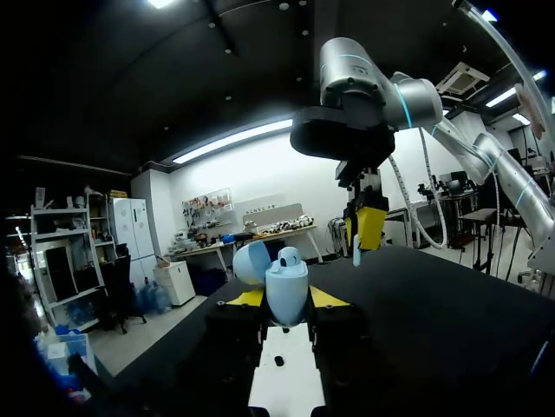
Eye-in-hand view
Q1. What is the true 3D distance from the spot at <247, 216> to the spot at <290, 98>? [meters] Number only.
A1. 2.26

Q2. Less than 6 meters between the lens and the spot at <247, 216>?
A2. Yes

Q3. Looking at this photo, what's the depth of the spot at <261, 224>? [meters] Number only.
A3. 3.14

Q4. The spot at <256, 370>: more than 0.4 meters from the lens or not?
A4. No

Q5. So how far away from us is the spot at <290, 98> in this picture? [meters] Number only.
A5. 2.73

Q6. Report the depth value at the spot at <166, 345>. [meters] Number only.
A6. 0.24

